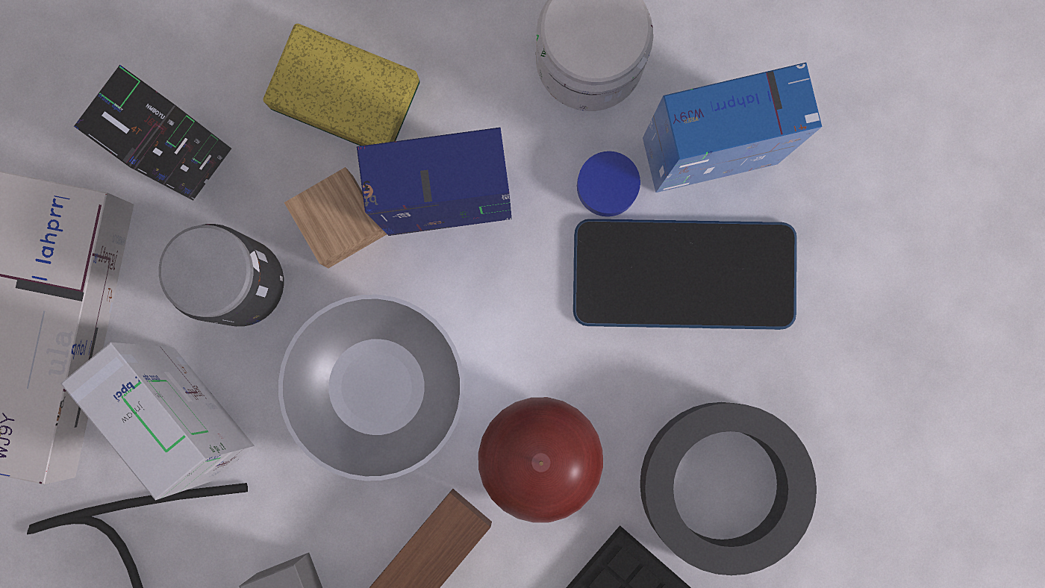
(1) Please compute the straight-line distance between the jar at x=220, y=276 and point x=172, y=85.
A. 0.199 metres
B. 0.353 metres
Solution: A
(2) Compute the depth of the box at x=157, y=416 in camera coordinates.
A. 1.451 metres
B. 0.920 metres
Solution: B
(3) What is the distance between the camera and the jar at x=220, y=276?
A. 3.520 metres
B. 0.506 metres
C. 1.844 metres
D. 0.966 metres
Solution: D
